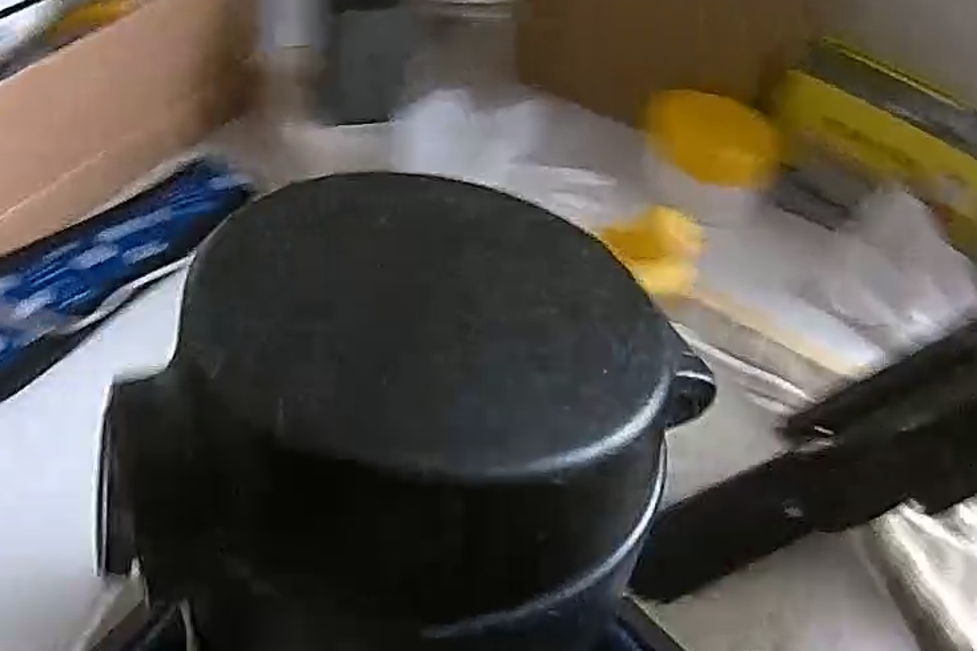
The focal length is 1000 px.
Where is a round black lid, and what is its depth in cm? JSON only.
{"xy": [425, 328], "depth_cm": 10.2}
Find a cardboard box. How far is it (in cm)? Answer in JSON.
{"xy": [624, 15], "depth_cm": 51.3}
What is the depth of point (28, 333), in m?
0.39
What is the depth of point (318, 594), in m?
0.10
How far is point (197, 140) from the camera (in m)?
0.50
